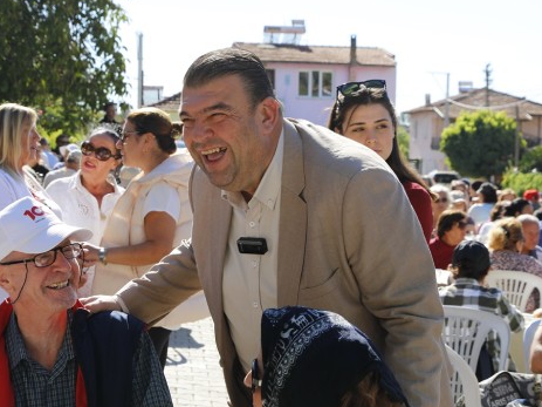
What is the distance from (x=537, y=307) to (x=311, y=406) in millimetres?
6312

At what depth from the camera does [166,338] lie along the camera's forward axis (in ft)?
16.3

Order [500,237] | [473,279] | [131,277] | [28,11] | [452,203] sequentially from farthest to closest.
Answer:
[28,11], [452,203], [500,237], [473,279], [131,277]

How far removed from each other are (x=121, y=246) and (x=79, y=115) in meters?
19.1

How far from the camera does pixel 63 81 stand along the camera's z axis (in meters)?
21.7

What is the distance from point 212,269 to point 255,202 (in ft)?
0.94

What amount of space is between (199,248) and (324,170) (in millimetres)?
571

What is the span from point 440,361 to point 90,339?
1.12m

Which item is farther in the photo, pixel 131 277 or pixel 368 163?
pixel 131 277

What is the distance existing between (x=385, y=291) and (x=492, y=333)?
3.04 m

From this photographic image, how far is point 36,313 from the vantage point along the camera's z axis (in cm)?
321

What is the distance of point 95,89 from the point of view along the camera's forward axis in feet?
73.9

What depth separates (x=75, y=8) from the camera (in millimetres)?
21325

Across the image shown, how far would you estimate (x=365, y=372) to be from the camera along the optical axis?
2.40m

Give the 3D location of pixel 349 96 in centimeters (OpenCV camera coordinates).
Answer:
(32, -43, 408)

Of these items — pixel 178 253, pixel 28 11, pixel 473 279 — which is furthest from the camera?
pixel 28 11

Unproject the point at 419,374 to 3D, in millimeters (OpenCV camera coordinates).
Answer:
(399, 460, 2706)

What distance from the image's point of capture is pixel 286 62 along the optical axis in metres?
65.8

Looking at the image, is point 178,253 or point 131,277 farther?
point 131,277

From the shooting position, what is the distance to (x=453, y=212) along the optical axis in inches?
327

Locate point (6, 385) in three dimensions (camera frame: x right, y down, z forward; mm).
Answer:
(-837, 575, 3114)

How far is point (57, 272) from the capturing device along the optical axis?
325 centimetres

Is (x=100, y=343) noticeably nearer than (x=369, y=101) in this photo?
Yes
